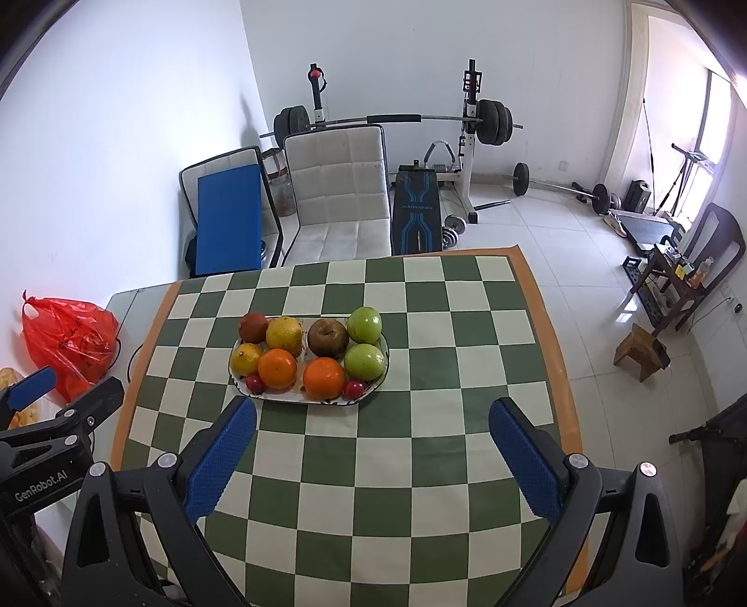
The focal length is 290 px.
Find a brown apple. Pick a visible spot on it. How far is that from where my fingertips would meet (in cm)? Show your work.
Where the fingertips would meet: at (372, 396), depth: about 12.9 cm
Brown apple: at (327, 334), depth: about 43.3 cm
Ahead = object depth - fingertip depth = 43.3 - 12.9 = 30.4 cm
Right of the fingertips: about -6.5 cm
Down from the fingertips: about -1.1 cm
Distance = sqrt(ahead^2 + right^2 + down^2) = sqrt(30.4^2 + (-6.5)^2 + (-1.1)^2) = 31.1 cm
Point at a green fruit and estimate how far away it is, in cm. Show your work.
Location: (364, 359)
Opposite edges: (344, 362), (384, 362)
Size in pixels = 384 - 344 = 40 px
Real size: about 5.9 cm
Depth = focal length * real size / size in pixels = 290 * 5.9 / 40 = 42.8 cm
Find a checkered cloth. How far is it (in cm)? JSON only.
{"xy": [390, 500], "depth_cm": 33.7}
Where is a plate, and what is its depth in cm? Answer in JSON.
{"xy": [294, 395], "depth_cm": 42.7}
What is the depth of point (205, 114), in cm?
103.2
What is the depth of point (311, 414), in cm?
42.2
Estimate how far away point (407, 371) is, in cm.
45.2
